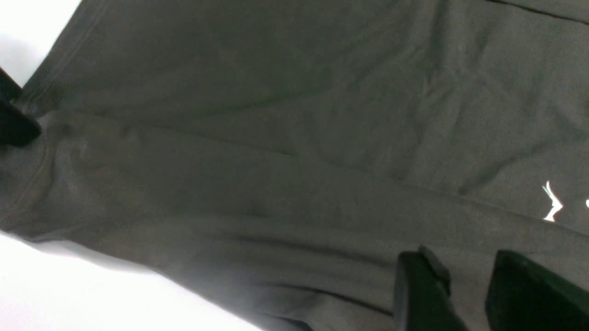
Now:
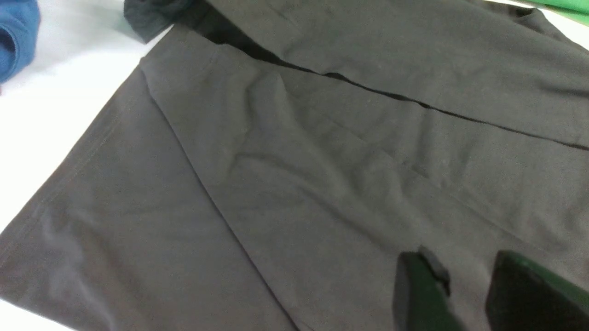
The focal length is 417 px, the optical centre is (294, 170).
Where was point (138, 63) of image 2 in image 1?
out of view
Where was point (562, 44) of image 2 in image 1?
out of view
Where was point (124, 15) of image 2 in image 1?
out of view
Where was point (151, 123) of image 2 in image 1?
[137, 10]
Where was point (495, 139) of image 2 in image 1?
[518, 21]
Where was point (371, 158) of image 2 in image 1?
[380, 44]
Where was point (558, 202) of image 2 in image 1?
[580, 90]
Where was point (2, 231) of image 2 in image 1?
out of view
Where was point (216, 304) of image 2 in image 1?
[218, 197]
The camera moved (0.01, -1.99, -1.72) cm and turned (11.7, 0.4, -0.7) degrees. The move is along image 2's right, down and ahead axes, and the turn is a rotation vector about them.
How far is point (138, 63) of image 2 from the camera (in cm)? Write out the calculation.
Same point in image 1: out of view, so can't triangulate
Depth ≈ 45.6 cm
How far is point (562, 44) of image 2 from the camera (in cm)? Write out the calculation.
Same point in image 1: out of view, so can't triangulate
Depth ≈ 44.0 cm
